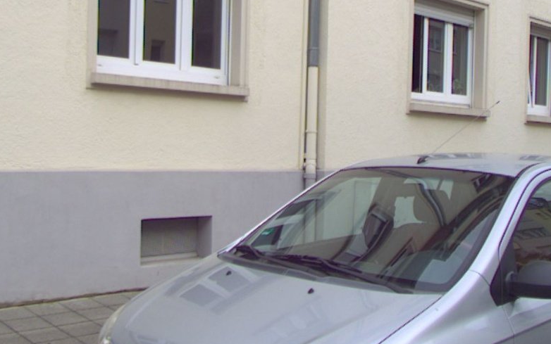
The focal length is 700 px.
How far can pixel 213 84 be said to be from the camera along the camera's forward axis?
6851mm

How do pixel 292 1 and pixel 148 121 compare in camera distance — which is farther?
pixel 292 1

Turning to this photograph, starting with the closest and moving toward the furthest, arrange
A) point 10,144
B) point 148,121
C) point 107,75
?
1. point 10,144
2. point 107,75
3. point 148,121

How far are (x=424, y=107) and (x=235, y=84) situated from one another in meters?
2.79

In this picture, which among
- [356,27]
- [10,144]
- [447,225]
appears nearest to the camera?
[447,225]

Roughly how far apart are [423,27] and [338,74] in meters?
2.01

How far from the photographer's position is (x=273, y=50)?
750 cm

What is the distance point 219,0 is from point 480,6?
171 inches

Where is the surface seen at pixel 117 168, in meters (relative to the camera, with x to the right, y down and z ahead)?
(-1.42, -0.03, 6.18)

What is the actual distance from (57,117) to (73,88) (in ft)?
0.93

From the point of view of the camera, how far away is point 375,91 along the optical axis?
8340 millimetres

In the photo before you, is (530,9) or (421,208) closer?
(421,208)

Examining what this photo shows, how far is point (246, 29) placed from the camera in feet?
23.6

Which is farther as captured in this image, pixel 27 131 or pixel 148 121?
pixel 148 121

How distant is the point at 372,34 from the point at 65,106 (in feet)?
12.8

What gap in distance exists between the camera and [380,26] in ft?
27.3

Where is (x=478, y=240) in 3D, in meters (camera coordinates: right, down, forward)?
(1.40, 0.45, 4.94)

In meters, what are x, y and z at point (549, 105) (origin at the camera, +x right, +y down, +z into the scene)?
(4.46, -1.05, 11.67)

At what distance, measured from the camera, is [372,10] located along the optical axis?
8.24 meters

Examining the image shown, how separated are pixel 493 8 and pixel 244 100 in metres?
4.60

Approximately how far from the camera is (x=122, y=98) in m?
6.24

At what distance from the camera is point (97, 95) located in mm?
6108

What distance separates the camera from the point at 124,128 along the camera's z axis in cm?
630
